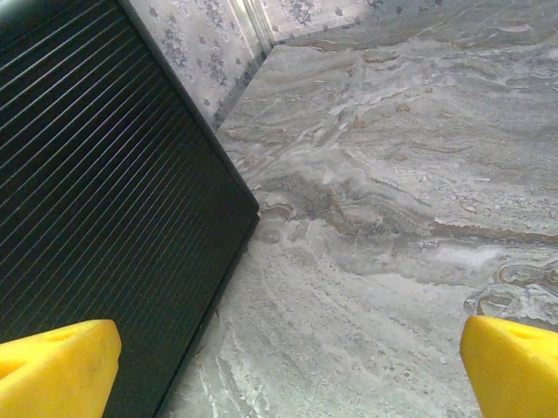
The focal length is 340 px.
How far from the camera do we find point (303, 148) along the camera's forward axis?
35.7 cm

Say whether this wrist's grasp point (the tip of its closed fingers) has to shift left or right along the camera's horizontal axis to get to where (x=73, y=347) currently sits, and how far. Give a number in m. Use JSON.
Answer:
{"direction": "left", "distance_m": 0.048}

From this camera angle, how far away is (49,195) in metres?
0.149

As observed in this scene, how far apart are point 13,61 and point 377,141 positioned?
271 mm

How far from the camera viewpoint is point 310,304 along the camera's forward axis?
237 mm

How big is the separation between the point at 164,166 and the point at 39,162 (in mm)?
67

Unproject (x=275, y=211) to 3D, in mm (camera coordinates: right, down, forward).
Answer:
(-7, 2, 311)

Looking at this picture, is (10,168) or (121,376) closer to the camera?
(10,168)

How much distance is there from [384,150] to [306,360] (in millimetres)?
194

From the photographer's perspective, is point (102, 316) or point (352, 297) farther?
point (352, 297)

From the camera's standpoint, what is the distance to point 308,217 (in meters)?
0.291

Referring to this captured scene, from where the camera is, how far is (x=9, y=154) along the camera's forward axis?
13.5cm

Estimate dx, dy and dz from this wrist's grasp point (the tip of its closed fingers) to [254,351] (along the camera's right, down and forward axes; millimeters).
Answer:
(-21, 60, 136)

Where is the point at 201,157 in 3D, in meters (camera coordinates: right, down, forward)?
(-0.055, -0.035, 0.230)

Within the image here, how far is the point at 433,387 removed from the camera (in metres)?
0.178

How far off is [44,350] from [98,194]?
0.111 meters

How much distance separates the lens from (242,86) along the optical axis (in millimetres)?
579

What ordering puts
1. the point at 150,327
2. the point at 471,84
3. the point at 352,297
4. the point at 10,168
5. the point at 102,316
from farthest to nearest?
the point at 471,84, the point at 352,297, the point at 150,327, the point at 102,316, the point at 10,168

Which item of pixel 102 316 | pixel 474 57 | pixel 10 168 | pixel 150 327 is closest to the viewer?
pixel 10 168

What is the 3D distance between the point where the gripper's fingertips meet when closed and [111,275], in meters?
0.123

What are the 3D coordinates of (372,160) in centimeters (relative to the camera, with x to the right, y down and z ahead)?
(8.0, -4.4, 30.7)

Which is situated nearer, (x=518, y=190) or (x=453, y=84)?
(x=518, y=190)

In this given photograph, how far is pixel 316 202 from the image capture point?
0.299m

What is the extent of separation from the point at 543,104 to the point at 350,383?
0.268m

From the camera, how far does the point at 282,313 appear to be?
0.789ft

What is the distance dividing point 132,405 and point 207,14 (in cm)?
49.9

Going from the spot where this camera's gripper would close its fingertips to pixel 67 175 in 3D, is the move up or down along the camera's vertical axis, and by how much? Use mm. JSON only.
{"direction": "up", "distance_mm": 51}
